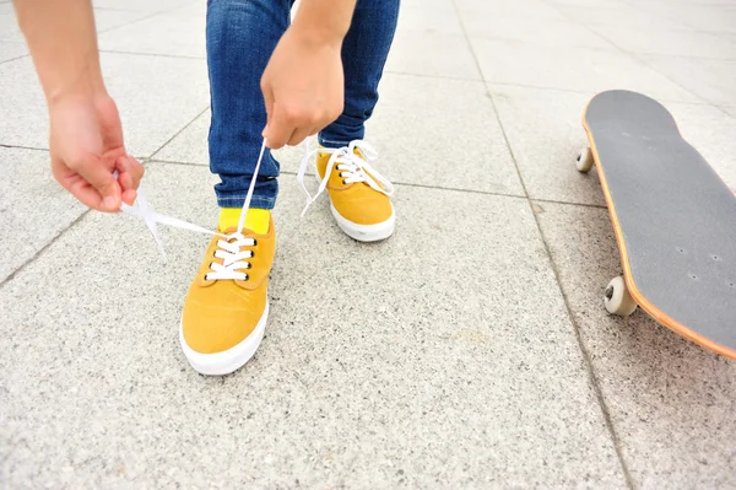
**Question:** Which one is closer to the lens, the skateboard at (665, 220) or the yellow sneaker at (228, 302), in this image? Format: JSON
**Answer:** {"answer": "yellow sneaker"}

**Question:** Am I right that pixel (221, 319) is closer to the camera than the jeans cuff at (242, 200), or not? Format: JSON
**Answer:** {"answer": true}

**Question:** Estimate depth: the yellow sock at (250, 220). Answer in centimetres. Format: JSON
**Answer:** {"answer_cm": 70.5}

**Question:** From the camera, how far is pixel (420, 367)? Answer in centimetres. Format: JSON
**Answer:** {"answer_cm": 61.4}

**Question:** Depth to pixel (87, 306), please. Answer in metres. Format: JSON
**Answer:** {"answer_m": 0.654}

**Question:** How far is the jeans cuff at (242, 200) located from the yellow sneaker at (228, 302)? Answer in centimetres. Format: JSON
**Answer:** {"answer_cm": 15.5}

